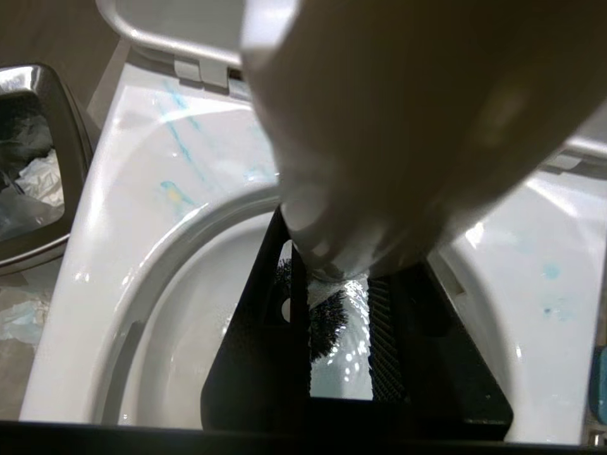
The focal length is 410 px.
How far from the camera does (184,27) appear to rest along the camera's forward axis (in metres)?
0.265

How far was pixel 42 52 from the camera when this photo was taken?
61.0 centimetres

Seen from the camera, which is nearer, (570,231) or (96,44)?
(570,231)

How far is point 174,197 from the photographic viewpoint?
0.966ft

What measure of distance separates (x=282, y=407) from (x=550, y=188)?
0.326 metres

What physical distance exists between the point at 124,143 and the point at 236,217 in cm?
10.1

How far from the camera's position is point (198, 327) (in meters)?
0.385

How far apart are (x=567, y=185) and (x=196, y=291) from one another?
1.058ft

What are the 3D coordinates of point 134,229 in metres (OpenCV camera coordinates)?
(-0.119, 0.001, 0.287)

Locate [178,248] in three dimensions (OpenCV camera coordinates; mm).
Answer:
(-94, 15, 306)

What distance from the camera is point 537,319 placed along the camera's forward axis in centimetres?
29.8

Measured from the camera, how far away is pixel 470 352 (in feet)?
0.260

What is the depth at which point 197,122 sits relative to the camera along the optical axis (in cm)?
30.8

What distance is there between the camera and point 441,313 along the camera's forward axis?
0.087 metres

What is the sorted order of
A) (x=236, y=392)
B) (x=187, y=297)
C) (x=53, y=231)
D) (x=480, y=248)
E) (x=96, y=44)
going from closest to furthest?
(x=236, y=392) → (x=480, y=248) → (x=187, y=297) → (x=53, y=231) → (x=96, y=44)

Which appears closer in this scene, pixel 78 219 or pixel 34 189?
pixel 78 219

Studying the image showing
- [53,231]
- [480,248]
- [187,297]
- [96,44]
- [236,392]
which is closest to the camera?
[236,392]

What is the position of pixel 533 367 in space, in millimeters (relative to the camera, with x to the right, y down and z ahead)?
(163, 99, 290)

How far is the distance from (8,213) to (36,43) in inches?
12.16

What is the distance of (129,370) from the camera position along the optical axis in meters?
0.315

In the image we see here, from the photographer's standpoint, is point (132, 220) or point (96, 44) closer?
point (132, 220)

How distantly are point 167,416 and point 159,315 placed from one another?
3.66 inches

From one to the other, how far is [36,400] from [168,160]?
18.1 cm
